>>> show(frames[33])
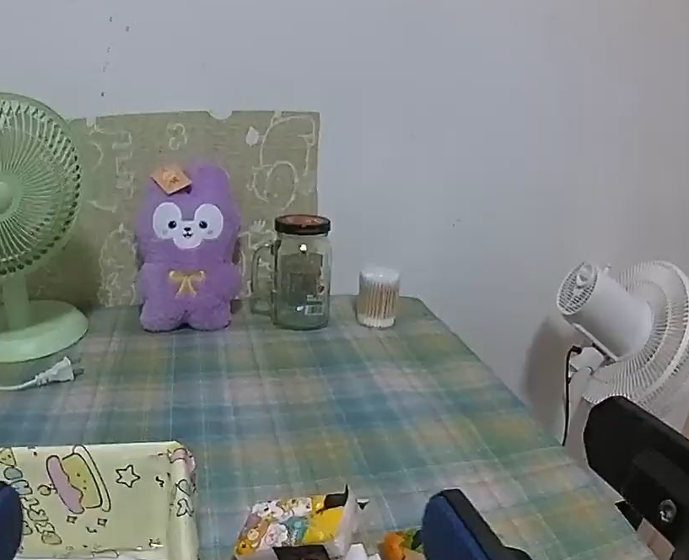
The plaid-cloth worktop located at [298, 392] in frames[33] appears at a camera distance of 0.526 m.
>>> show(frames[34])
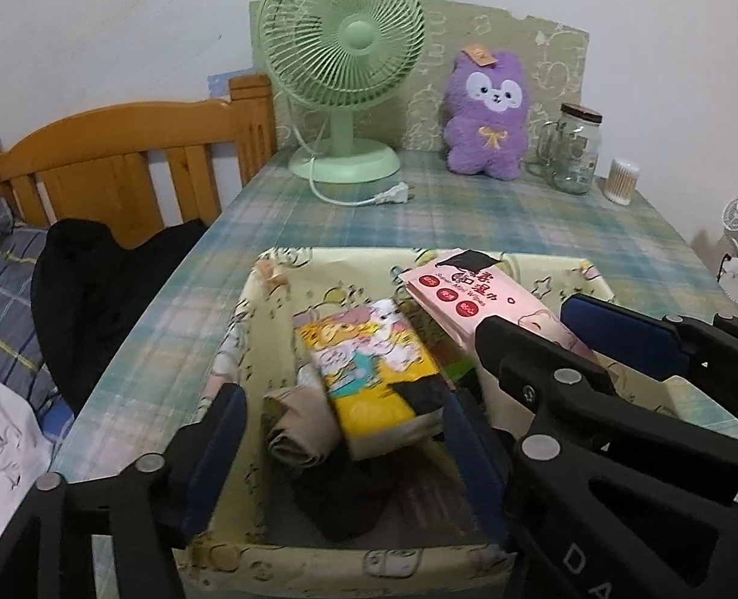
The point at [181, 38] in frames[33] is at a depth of 0.638 m.
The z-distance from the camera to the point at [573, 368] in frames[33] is 0.797 m.
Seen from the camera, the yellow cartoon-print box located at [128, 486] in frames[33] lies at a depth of 0.261 m.
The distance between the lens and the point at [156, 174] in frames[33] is 0.660 m.
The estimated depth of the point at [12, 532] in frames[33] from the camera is 0.085 m.
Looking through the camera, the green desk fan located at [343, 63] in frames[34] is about 0.365 m away.
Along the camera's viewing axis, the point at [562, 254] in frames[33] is 0.916 m out.
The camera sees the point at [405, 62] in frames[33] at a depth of 0.736 m.
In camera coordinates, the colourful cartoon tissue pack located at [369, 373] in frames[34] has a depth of 0.157 m.
